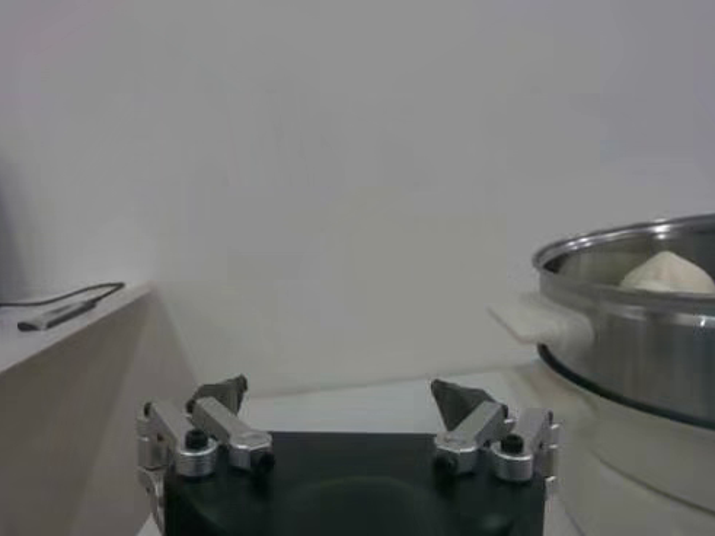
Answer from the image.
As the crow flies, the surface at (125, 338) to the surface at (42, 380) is 17.4 cm.
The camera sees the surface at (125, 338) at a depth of 74.0 cm.
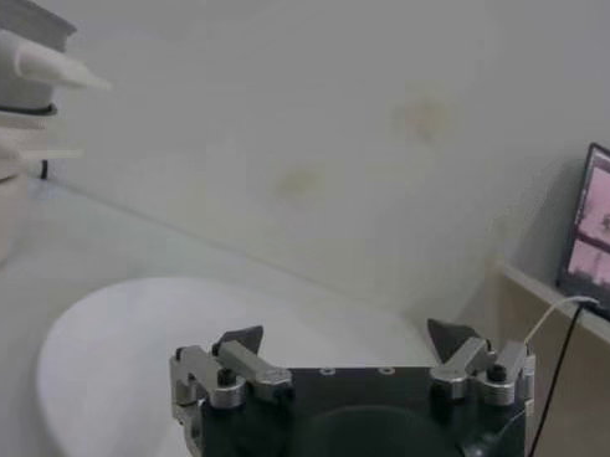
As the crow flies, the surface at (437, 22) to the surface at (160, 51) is 44.0 cm.
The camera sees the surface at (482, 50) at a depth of 66.6 cm.
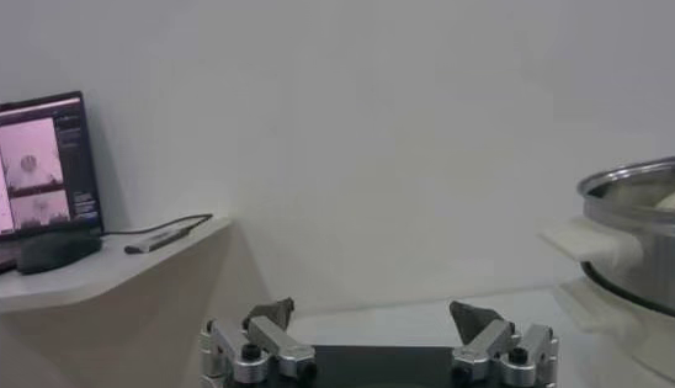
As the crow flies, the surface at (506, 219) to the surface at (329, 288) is 33.1 cm.
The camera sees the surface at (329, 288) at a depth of 73.1 cm.
